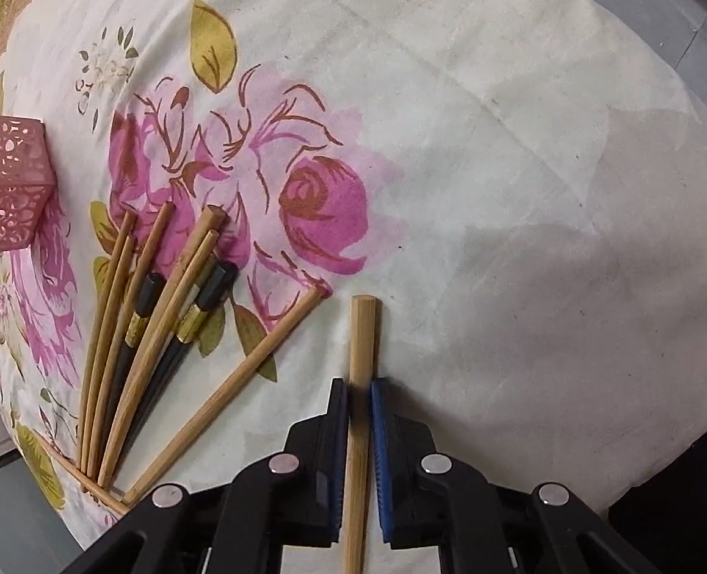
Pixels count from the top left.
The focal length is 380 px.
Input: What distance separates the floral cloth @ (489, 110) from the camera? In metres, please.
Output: About 0.096 metres
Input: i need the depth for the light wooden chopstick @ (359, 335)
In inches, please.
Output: About 4.7 inches
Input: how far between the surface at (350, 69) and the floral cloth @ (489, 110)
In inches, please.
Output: About 1.9 inches
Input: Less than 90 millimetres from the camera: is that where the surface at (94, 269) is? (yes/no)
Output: No
